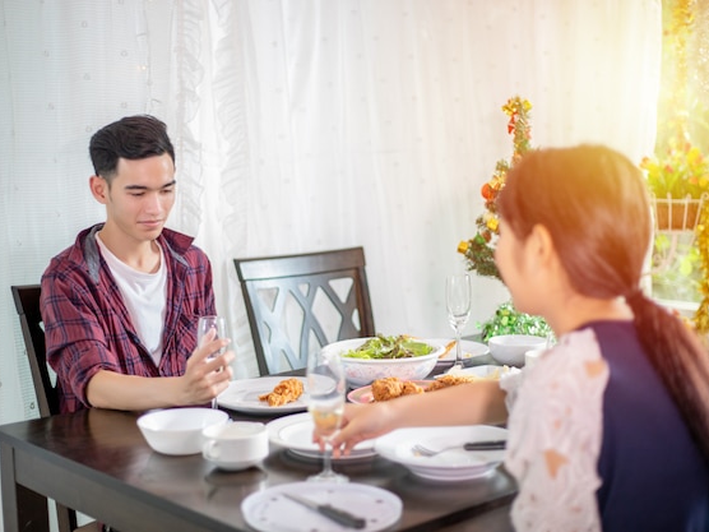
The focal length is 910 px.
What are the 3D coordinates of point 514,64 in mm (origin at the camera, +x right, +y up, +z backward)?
(630, 794, -3603)

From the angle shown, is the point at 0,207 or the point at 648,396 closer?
the point at 648,396

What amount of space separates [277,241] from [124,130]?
903mm

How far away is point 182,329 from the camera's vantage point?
224 centimetres

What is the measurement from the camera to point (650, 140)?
3877mm

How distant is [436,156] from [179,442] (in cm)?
215

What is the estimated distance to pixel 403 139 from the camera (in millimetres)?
3282

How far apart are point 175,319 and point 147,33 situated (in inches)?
33.4

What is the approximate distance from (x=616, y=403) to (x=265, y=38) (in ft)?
6.89

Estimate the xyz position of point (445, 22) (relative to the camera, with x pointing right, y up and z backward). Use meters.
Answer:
(0.34, 0.90, -3.38)

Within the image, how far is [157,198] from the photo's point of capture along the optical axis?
214 cm

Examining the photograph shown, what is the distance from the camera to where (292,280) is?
103 inches

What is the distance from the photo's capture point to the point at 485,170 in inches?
140

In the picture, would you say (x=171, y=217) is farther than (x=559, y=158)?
Yes

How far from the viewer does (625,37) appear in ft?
12.5

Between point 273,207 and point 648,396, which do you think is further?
point 273,207

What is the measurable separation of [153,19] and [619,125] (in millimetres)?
2131

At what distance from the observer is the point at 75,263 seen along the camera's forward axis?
80.7 inches

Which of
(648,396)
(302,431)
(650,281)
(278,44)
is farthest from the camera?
(650,281)

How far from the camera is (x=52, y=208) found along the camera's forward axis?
2.37m

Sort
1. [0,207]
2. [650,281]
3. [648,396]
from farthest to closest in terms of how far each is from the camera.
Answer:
[650,281]
[0,207]
[648,396]

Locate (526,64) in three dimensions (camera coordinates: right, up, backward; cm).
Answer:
(68, 80, -364)

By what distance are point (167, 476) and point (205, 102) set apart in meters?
1.60
